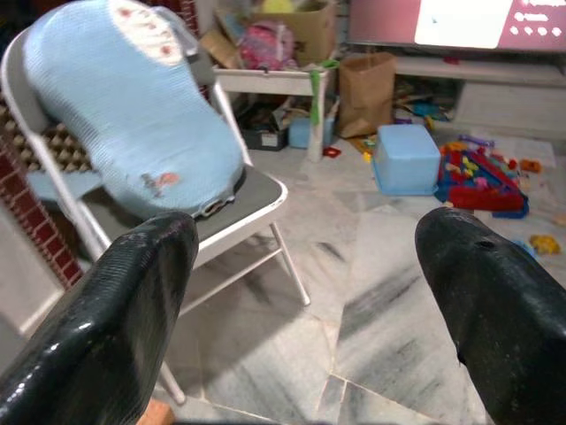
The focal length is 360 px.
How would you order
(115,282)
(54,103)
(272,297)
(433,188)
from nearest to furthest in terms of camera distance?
(115,282) < (54,103) < (272,297) < (433,188)

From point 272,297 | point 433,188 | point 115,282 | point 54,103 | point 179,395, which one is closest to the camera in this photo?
point 115,282

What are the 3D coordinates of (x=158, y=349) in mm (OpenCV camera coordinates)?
(-27, 29, 76)

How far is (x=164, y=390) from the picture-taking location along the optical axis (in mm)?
890

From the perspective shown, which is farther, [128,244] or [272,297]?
[272,297]

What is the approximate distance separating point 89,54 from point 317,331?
840mm

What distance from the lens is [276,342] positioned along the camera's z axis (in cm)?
97.4

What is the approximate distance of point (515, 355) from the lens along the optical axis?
64 millimetres

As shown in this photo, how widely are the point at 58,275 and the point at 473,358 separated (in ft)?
3.638

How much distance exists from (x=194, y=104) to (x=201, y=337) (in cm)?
61.8

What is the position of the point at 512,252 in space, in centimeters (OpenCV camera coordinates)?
(4.4, 0.8, 7.0)

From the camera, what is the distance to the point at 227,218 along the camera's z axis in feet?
2.477

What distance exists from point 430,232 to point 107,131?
2.347 ft

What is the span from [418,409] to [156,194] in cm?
76.4

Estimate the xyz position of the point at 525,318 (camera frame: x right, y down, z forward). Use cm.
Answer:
(4.1, 1.8, 6.0)

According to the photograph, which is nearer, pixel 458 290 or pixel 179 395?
pixel 458 290

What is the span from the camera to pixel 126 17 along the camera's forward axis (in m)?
0.714

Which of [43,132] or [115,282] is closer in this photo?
[115,282]

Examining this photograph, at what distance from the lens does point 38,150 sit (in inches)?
27.33

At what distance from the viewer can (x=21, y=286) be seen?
0.897 meters

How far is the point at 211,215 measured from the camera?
2.493 ft

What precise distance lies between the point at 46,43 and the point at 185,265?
2.440 ft

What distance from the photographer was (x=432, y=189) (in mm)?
1452
